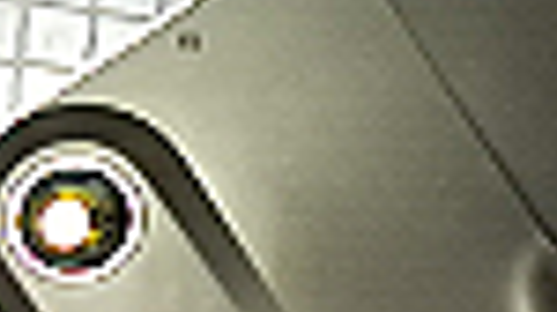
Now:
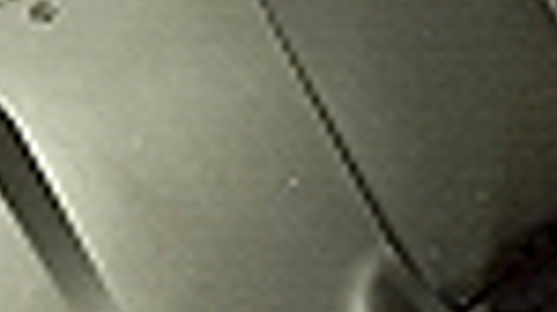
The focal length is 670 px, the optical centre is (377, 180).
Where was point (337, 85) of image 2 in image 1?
[474, 79]
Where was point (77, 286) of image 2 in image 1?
[252, 302]
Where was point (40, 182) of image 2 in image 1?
[205, 201]
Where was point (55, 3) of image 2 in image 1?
[200, 31]
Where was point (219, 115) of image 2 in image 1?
[364, 121]
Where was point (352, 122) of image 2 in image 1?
[493, 116]
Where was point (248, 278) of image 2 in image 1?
[408, 281]
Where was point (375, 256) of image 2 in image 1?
[532, 250]
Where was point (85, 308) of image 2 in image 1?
out of view
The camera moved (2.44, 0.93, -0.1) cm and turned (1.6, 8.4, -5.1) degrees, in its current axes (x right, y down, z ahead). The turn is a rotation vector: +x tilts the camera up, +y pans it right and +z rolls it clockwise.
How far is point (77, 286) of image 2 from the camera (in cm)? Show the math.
In image 1: (252, 302)
Lens distortion: small
Corrected for the turn = (252, 302) rotated by (-1.6, -8.4, 5.1) degrees = (134, 310)
Disparity in x = 134 - 77 = 57 px
Pixels from centre = 134 - 377 = -243 px
Depth = (focal length · move right - pixels from centre · move ahead) / disparity = (670 · 2.44 - (-243) · (-0.1)) / 57 = (1634.8 - 24.3) / 57 = 1610.5 / 57 = 28.3 cm
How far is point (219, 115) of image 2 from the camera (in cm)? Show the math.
In image 1: (364, 121)
Lens distortion: small
Corrected for the turn = (364, 121) rotated by (-1.6, -8.4, 5.1) degrees = (270, 134)
Disparity in x = 270 - 219 = 51 px
Pixels from centre = 270 - 377 = -107 px
Depth = (focal length · move right - pixels from centre · move ahead) / disparity = (670 · 2.44 - (-107) · (-0.1)) / 51 = (1634.8 - 10.7) / 51 = 1624.1 / 51 = 31.8 cm
